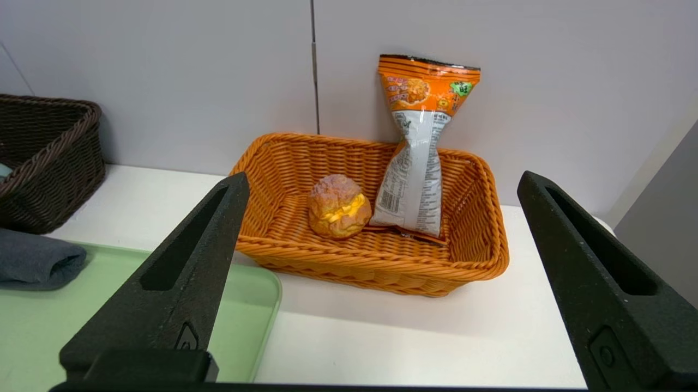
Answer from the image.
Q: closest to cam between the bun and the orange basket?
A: orange basket
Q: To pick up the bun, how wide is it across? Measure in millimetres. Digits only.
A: 75
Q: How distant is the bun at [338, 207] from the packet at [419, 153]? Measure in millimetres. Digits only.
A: 110
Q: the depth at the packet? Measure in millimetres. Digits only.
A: 367
